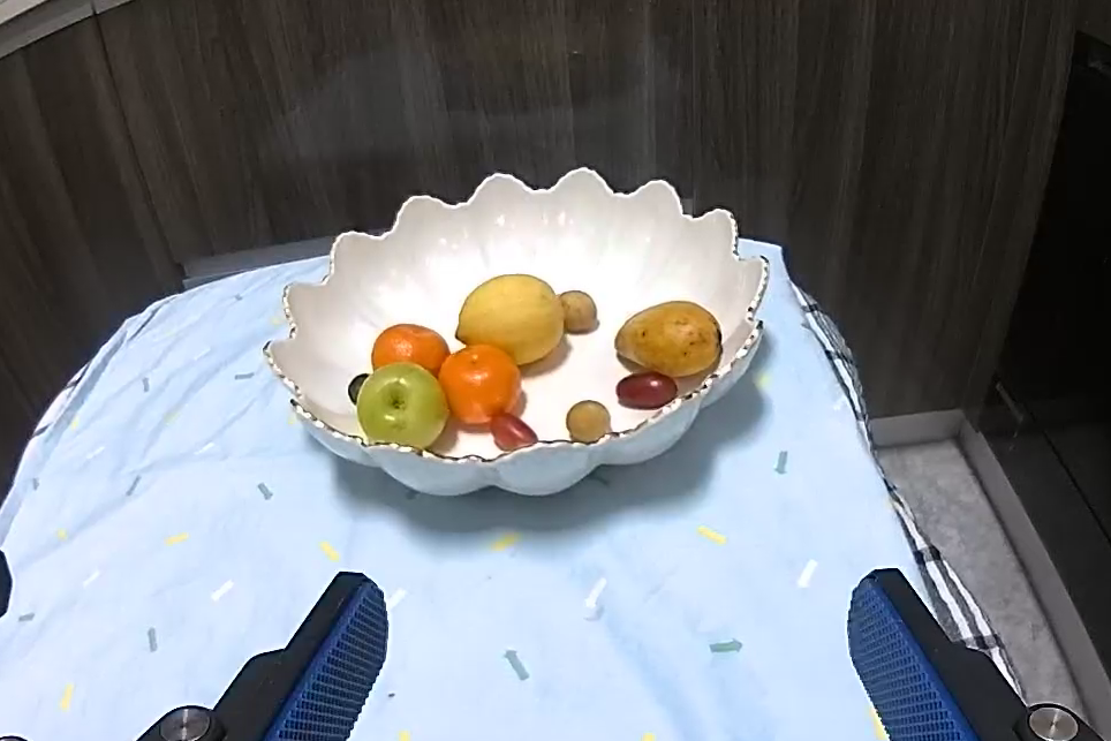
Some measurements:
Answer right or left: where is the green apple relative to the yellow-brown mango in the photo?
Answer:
left
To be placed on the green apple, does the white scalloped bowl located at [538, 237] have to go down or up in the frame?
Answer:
down
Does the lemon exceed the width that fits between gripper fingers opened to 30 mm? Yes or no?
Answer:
yes
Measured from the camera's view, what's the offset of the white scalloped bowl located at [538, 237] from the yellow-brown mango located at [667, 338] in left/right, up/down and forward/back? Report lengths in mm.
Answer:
left 82 mm, then up 80 mm, then forward 123 mm
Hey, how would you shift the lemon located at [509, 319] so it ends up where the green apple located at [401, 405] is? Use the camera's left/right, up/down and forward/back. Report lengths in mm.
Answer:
left 50 mm, then down 47 mm, then back 45 mm
